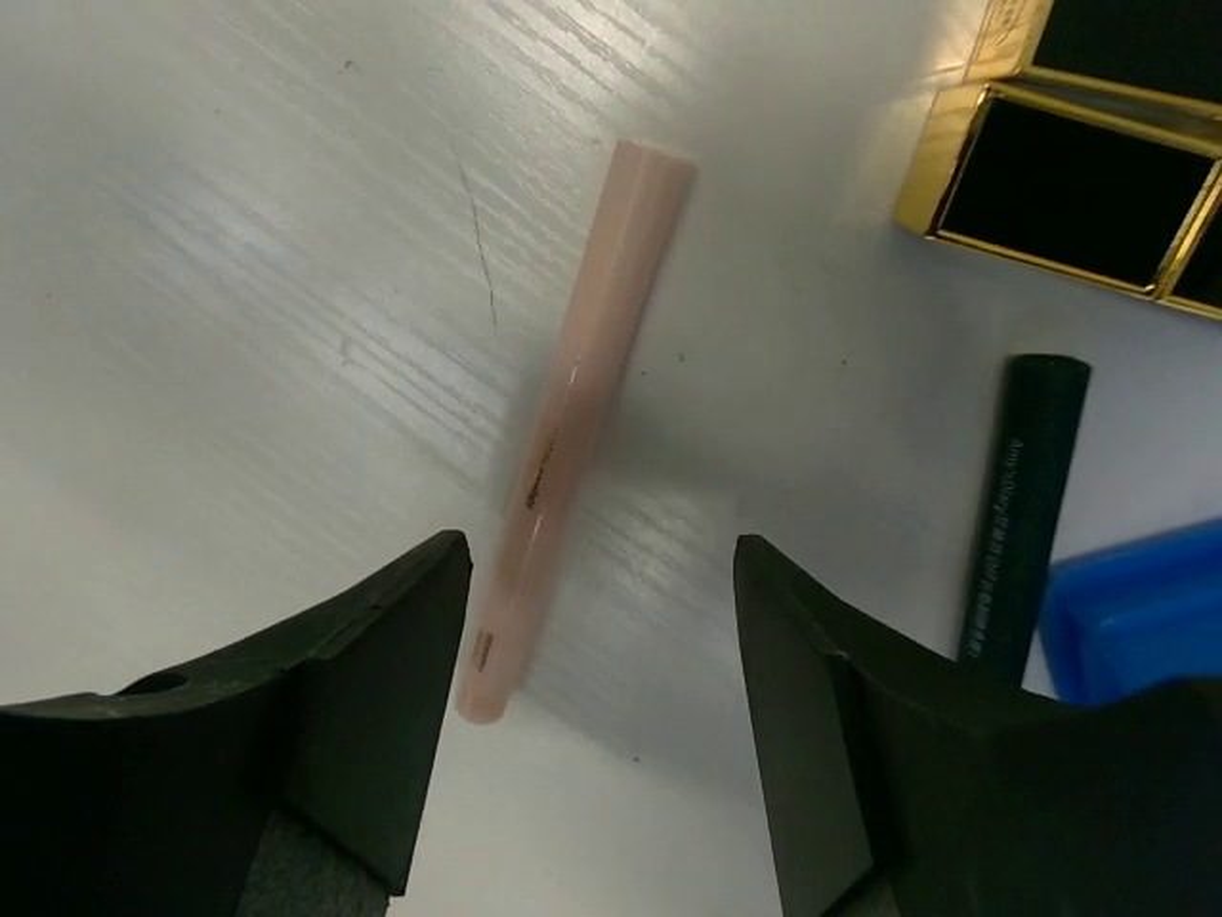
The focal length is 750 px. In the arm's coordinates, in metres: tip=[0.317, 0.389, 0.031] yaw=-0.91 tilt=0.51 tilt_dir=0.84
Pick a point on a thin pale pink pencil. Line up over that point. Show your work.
Thin pale pink pencil: pixel (646, 186)
Where the gripper would land: (607, 520)
Offset right in the picture: about 0.009 m
Offset up in the picture: about 0.068 m
Picture right, in the arm's axes = (cos(yaw), sin(yaw)) = (cos(-0.91), sin(-0.91)) = (0.614, -0.790)
Picture up, in the arm's axes = (-sin(yaw), cos(yaw)) = (0.790, 0.614)
Move = offset right * picture right + offset up * picture up = 0.009 * (0.614, -0.790) + 0.068 * (0.790, 0.614) = (0.059, 0.035) m
Goal = tip + move = (0.317, 0.389) + (0.059, 0.035) = (0.376, 0.424) m
Distance to move = sqrt(0.059^2 + 0.035^2) = 0.069 m
Already lined up (within 0.02 m)? 0.069 >= 0.02, so no
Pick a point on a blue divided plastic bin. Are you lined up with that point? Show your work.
Blue divided plastic bin: pixel (1131, 621)
Where the gripper would land: (607, 520)
Offset right in the picture: about 0.102 m
Offset up in the picture: about -0.009 m
Picture right, in the arm's axes = (cos(yaw), sin(yaw)) = (cos(-0.91), sin(-0.91)) = (0.614, -0.790)
Picture up, in the arm's axes = (-sin(yaw), cos(yaw)) = (0.790, 0.614)
Move = offset right * picture right + offset up * picture up = 0.102 * (0.614, -0.790) + (-0.009) * (0.790, 0.614) = (0.056, -0.086) m
Goal = tip + move = (0.317, 0.389) + (0.056, -0.086) = (0.373, 0.303) m
Distance to move = sqrt(0.056^2 + (-0.086)^2) = 0.103 m
Lined up (within 0.02 m)? 0.103 >= 0.02, so no
